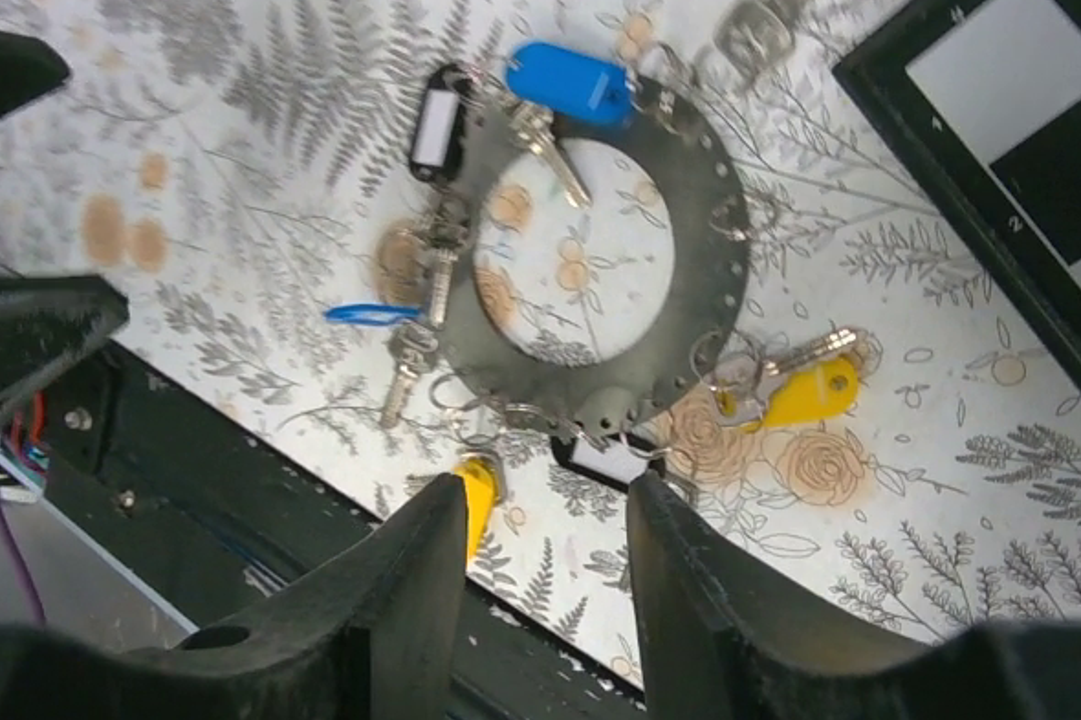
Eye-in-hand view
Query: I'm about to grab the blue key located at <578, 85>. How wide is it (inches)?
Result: 0.8 inches
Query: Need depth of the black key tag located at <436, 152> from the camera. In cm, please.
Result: 32.0 centimeters
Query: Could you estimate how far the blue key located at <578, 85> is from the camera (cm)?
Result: 28.1 centimeters
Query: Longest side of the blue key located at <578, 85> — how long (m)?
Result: 0.048 meters
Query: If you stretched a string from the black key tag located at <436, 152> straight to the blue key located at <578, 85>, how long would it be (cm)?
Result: 6.9 centimeters
